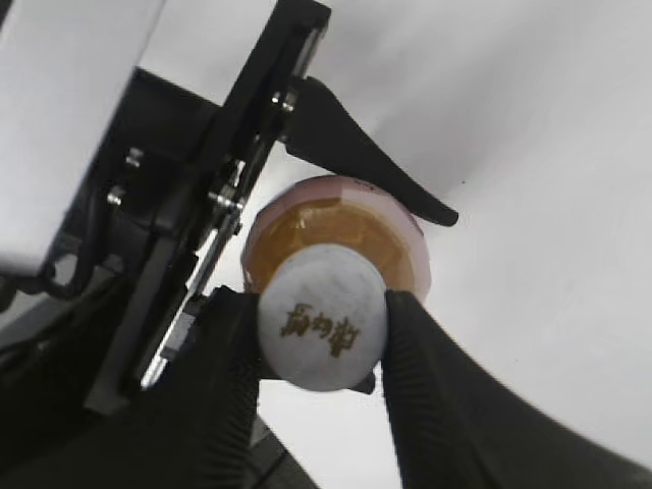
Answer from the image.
The image puts the cap at <322, 316> at a depth of 10.8 cm.
The scene depth at pixel <604, 100> is 29.7 cm.
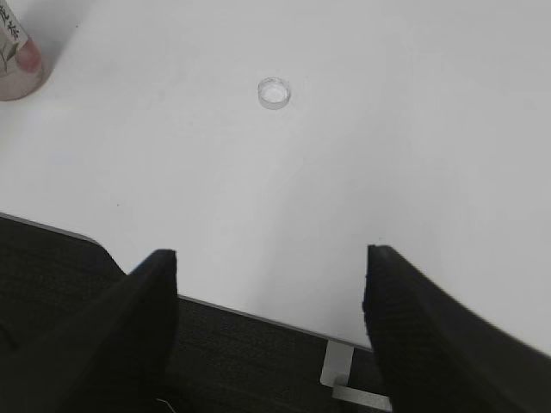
The image puts the small metal bracket at <337, 366> at a depth of 105.8 cm.
The scene depth at pixel <164, 342> is 10.7 cm.
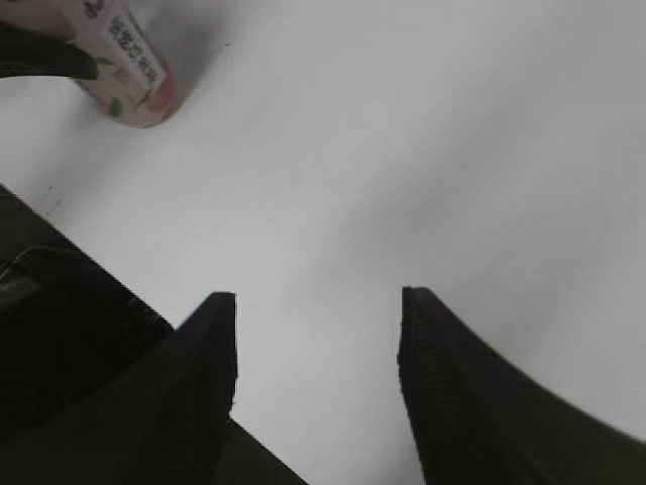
The image puts pixel <471, 106> at a depth of 41.1 cm.
The scene depth at pixel <600, 220> is 40.1 cm.
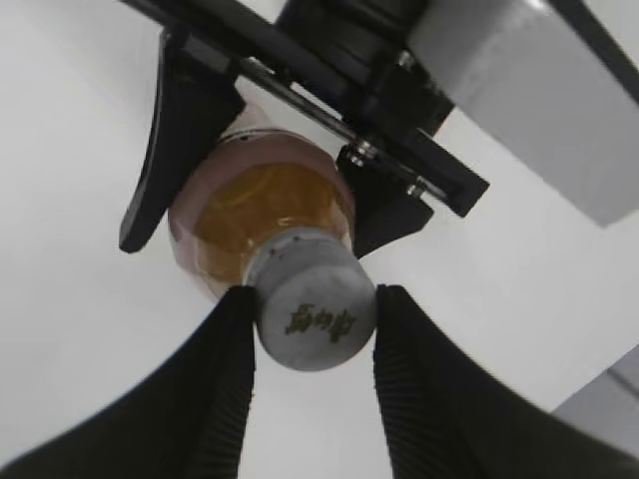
The image puts the white cap at <315, 310> at a depth of 11.1 cm.
The scene depth at pixel <390, 372> is 10.0 cm.
